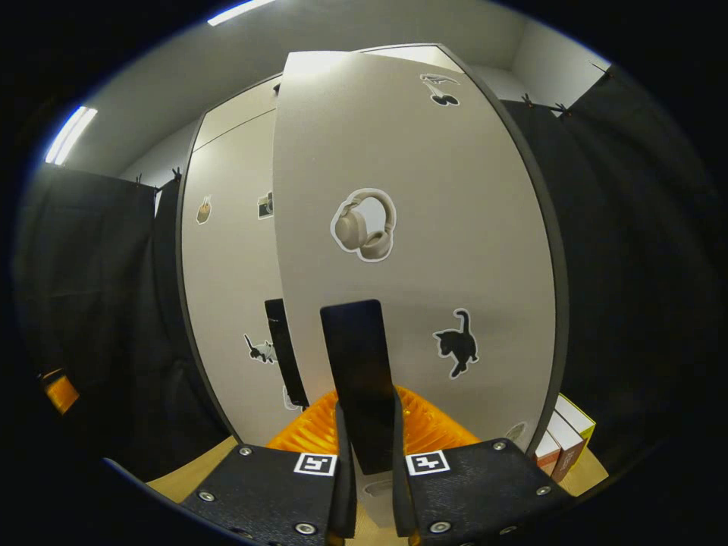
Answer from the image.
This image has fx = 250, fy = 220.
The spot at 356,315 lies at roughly 13.7 centimeters from the camera.
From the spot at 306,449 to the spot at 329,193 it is 17.1 centimeters.
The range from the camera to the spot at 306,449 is 7.9 centimeters.
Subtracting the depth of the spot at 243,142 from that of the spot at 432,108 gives -6.8 centimeters.
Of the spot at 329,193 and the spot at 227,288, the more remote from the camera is the spot at 227,288.
